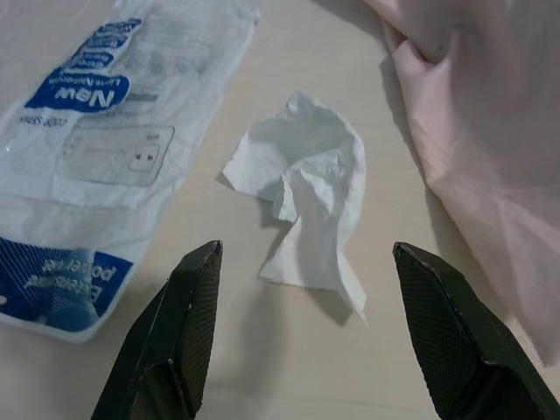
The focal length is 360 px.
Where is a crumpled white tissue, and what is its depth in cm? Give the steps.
Pixel: (304, 206)
Edges: (293, 94), (294, 285)
Span in pixels = sqrt((294 - 293)^2 + (285 - 94)^2) = 191 px
True span: about 11.4 cm
Depth = focal length * true span / span in pixels = 360 * 11.4 / 191 = 21.5 cm
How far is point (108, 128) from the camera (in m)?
0.261
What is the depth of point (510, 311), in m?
0.178
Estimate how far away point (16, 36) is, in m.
0.348
